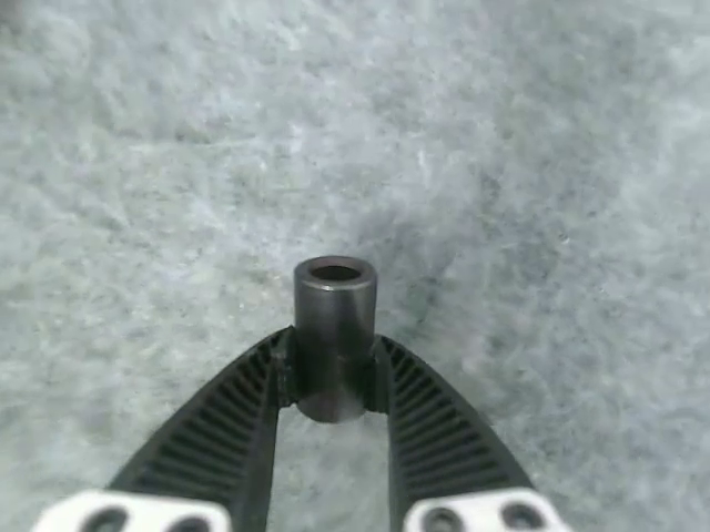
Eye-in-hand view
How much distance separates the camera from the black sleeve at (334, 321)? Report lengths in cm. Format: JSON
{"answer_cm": 11.3}
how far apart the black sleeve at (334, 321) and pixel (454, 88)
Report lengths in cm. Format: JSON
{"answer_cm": 8.8}
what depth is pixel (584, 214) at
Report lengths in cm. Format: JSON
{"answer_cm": 15.4}
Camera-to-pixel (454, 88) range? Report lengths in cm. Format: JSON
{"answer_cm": 15.6}
